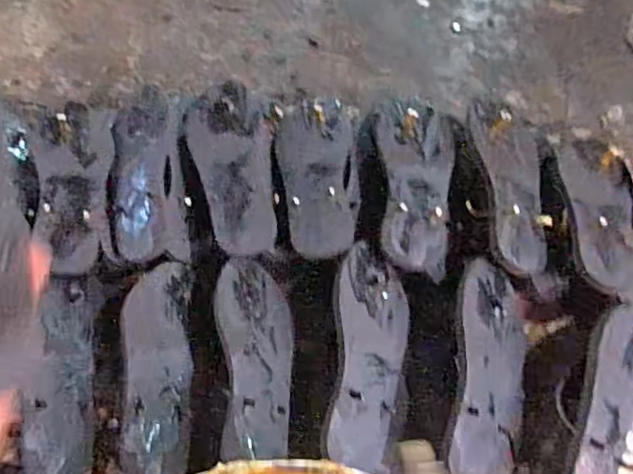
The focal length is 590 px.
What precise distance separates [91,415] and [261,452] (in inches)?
7.47

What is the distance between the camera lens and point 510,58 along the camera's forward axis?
930mm

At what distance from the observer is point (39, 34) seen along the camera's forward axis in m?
0.92

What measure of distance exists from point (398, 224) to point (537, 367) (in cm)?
21.7

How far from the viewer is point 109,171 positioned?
702 millimetres

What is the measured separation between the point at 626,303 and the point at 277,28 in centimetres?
64.1

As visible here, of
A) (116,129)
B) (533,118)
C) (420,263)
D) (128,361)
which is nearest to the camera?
(128,361)

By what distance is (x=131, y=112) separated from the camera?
2.431 feet

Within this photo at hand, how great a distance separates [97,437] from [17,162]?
0.36m

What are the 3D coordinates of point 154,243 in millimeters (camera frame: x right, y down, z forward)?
(-188, 10, 660)

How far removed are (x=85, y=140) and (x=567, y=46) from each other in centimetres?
71.8

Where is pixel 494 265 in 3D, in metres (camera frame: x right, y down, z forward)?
(0.195, 0.035, 0.671)

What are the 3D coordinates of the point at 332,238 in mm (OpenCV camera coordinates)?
(15, 5, 671)

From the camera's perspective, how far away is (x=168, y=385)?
1.942ft

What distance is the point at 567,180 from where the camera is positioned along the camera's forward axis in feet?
2.32

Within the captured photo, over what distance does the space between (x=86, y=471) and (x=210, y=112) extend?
0.44 m

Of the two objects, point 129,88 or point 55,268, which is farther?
point 129,88

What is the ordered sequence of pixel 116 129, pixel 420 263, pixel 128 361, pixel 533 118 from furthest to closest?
pixel 533 118 > pixel 116 129 > pixel 420 263 > pixel 128 361

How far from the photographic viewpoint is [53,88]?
0.87 metres

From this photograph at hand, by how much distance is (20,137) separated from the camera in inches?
28.82

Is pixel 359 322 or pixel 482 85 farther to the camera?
pixel 482 85

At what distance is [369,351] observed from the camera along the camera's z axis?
24.43 inches
